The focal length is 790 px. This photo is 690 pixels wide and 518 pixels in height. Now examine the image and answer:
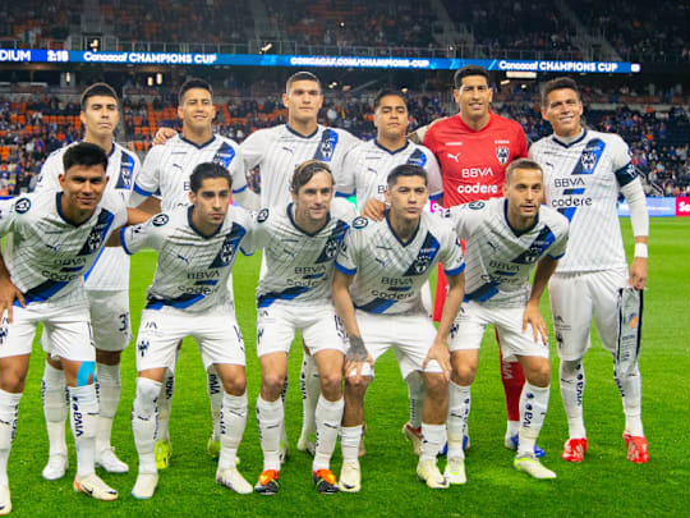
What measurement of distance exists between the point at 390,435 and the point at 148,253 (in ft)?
46.1

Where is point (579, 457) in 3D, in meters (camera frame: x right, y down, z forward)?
(1.57, 1.33, 5.35)

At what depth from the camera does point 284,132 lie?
19.6ft

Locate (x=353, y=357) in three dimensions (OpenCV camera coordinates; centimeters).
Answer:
(5, 60, 487)

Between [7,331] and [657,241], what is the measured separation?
20373 mm

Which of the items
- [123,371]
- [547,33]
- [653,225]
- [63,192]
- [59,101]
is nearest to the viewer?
[63,192]

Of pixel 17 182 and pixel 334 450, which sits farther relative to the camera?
pixel 17 182

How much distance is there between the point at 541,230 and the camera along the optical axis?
5.09 metres

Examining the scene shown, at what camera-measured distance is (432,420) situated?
4.97 m

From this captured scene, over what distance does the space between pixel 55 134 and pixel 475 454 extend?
33429mm

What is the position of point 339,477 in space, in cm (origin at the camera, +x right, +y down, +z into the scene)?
(-4, 138, 498)

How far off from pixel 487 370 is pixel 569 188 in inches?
114

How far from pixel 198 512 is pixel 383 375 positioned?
140 inches

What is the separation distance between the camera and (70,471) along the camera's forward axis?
509 centimetres

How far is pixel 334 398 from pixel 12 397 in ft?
6.10

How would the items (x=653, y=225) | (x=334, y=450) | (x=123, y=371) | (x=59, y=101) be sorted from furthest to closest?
(x=59, y=101) > (x=653, y=225) > (x=123, y=371) > (x=334, y=450)

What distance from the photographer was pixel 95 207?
464 cm

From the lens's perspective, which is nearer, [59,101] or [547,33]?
[59,101]

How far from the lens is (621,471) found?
5.15 meters

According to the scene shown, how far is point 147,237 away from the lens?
483cm

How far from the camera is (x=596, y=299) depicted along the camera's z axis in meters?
5.47

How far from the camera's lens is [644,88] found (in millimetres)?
45491

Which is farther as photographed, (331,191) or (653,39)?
(653,39)
